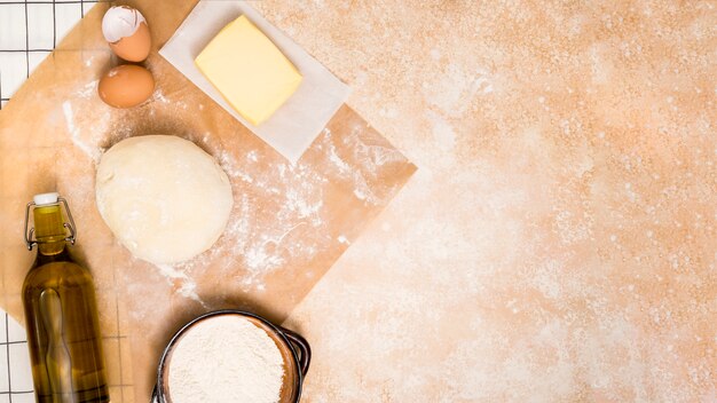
A gripper closing on the brown egg at 126,86 needs an opening of about 0.042 meters.
In the real world, the longest dimension of the cracked eggshell half is about 0.061 meters.
The real-world distance between the cracked eggshell half at 127,33 and the butter block at 249,70 is approximately 0.123 meters.
Measured across, the cracked eggshell half comes to 0.042 meters.
Width-wise, the ball of dough comes in at 0.136 meters.
The distance between the lens and the cracked eggshell half is 0.918 meters.
A straight line from the brown egg at 126,86 to the ball of dough at 163,197 would be 0.118 meters long.
